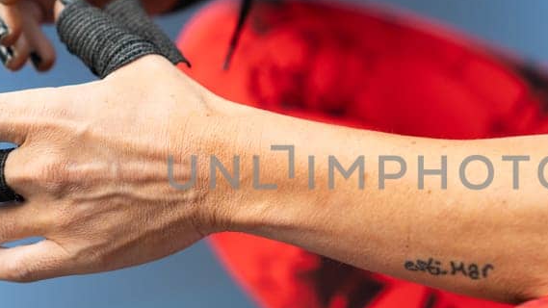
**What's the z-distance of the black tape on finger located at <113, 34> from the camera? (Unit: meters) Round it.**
0.89 m

